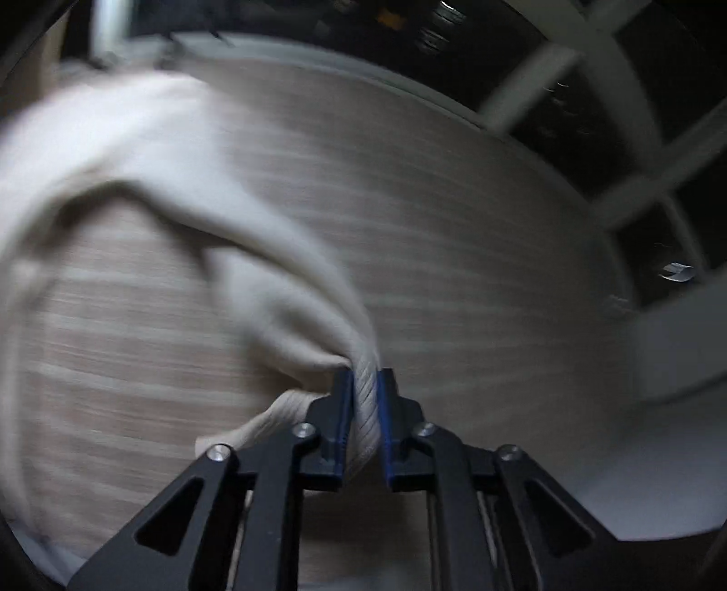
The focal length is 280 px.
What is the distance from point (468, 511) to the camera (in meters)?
0.048

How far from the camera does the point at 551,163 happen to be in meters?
0.666

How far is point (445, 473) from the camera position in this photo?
2.39 inches

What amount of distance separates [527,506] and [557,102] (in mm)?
851

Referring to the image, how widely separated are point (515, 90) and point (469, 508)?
0.736 m

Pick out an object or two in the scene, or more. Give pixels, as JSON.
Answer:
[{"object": "cream garment", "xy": [150, 150]}]

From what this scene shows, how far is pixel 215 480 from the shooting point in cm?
5.6

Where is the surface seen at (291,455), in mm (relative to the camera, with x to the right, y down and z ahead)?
(-20, 44, 70)

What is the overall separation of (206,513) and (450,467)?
63 mm

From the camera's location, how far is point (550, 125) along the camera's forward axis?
0.532m

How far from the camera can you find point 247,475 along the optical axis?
6.7 cm

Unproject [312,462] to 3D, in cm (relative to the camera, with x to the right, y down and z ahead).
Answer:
(-1.5, 4.7, 7.3)

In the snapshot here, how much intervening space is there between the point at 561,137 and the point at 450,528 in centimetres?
94.1

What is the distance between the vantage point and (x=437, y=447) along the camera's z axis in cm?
7.1

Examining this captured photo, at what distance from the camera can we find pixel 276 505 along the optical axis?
0.051 metres
